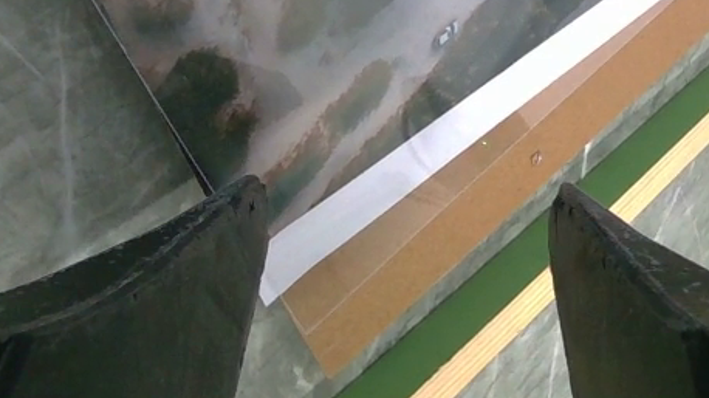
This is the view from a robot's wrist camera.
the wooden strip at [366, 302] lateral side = left
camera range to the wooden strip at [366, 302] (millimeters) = 201
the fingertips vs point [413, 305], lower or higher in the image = higher
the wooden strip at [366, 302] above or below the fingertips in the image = below
